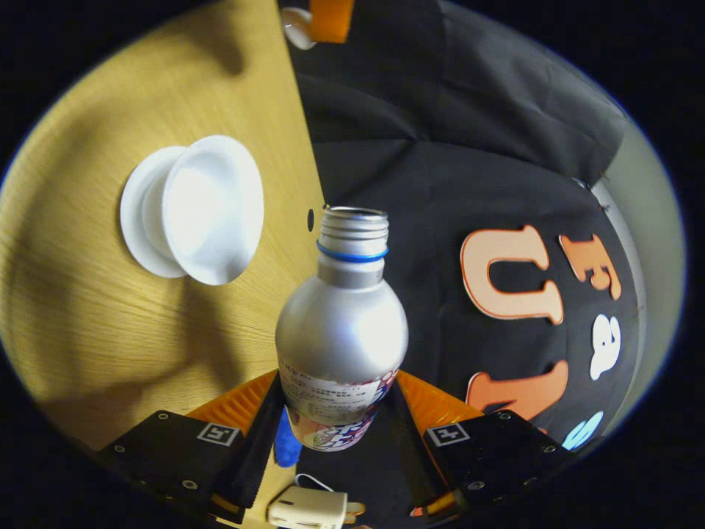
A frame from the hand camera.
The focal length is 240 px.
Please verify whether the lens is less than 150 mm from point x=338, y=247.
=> yep
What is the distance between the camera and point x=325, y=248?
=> 83 mm
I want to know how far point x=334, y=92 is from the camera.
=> 434 mm
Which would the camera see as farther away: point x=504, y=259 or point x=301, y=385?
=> point x=504, y=259
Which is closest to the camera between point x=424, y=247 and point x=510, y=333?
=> point x=510, y=333
